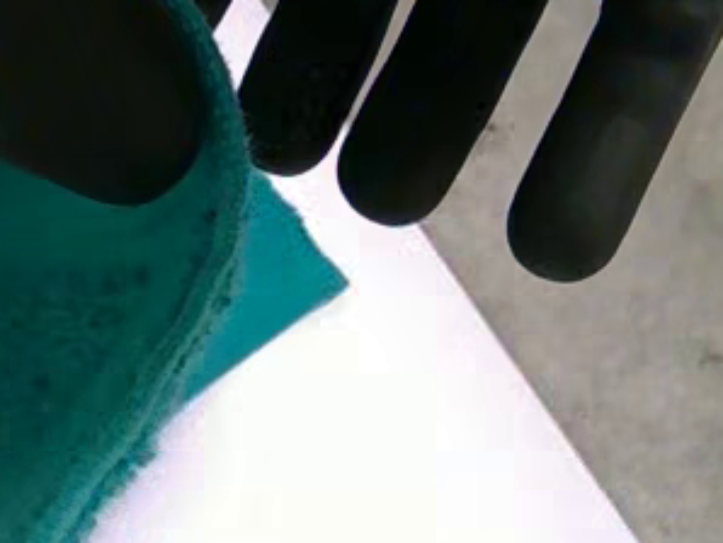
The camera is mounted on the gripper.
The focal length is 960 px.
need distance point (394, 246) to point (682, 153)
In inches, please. 7.4 in.
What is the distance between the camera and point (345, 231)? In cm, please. 53.1 cm.
